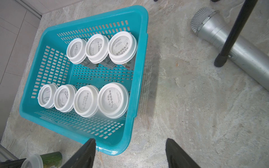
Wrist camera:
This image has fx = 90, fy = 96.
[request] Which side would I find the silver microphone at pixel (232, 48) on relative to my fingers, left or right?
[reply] Easy: right.
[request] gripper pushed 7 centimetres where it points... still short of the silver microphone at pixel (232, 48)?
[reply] Yes
